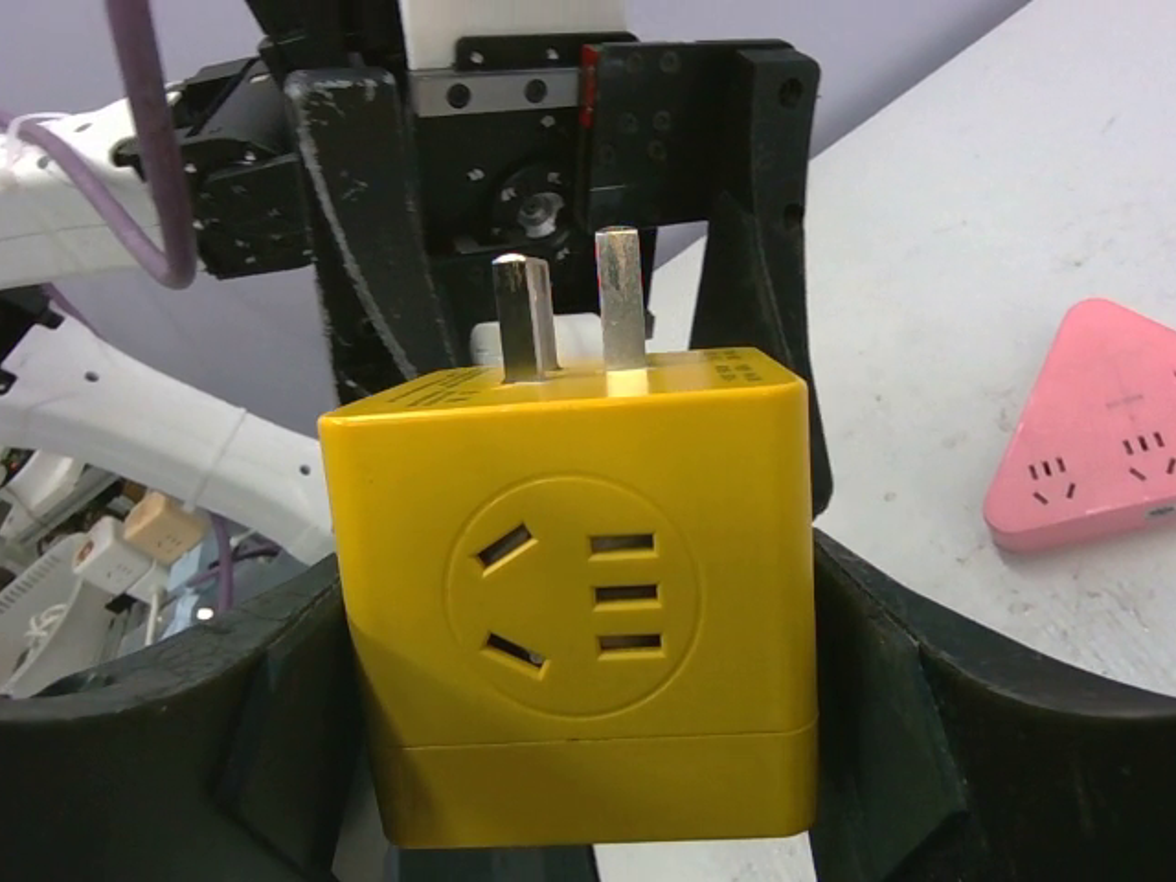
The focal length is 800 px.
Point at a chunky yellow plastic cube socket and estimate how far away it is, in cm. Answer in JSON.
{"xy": [572, 513], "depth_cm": 9.2}
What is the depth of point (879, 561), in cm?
44.6
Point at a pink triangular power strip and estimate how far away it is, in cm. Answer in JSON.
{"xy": [1165, 432], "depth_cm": 36.3}
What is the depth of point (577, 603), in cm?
9.4
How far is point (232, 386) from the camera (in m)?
0.758
